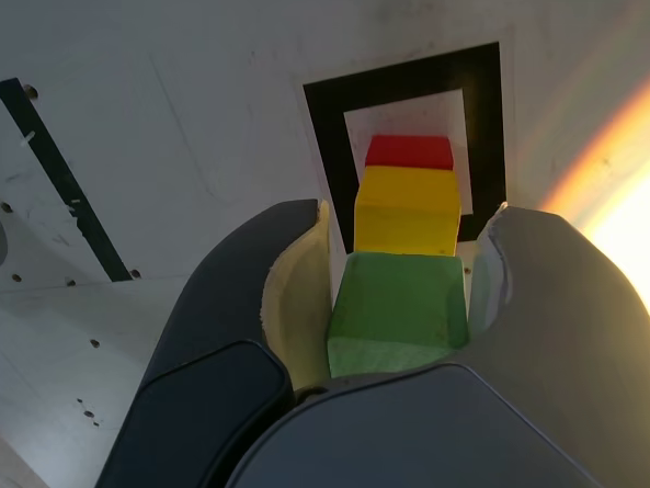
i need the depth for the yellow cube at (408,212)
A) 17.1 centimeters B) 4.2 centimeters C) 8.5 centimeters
A) 17.1 centimeters
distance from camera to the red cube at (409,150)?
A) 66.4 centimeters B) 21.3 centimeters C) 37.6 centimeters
B) 21.3 centimeters
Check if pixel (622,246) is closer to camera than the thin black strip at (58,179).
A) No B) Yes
B) Yes
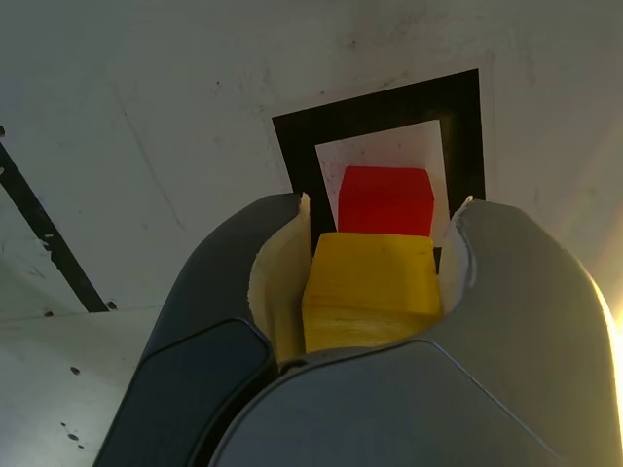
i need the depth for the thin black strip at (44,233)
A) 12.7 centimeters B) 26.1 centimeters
B) 26.1 centimeters
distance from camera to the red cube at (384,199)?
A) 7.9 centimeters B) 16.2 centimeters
B) 16.2 centimeters
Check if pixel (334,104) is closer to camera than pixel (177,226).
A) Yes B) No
A) Yes
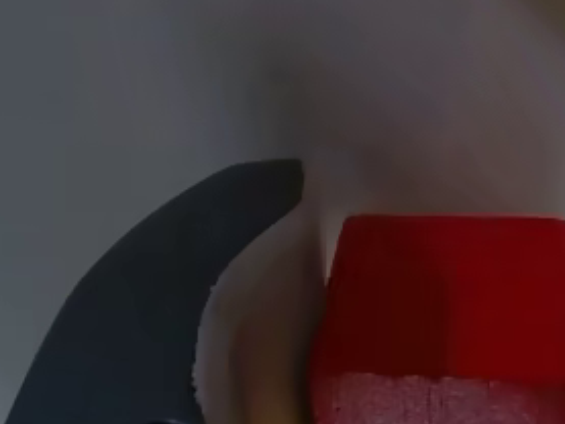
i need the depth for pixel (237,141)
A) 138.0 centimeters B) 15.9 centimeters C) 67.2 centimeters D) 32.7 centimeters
B) 15.9 centimeters
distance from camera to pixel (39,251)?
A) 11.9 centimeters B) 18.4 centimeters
B) 18.4 centimeters
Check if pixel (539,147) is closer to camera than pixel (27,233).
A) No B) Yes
B) Yes
